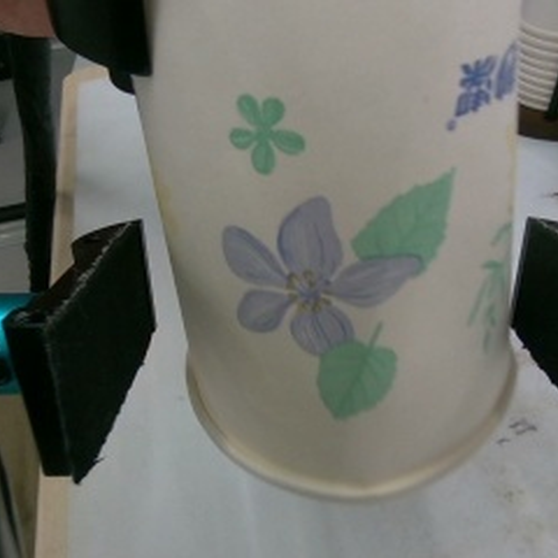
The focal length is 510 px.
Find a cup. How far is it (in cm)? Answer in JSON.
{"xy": [328, 110], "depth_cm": 6.3}
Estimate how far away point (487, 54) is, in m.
0.065
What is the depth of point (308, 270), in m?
0.073
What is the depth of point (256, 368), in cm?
8.6
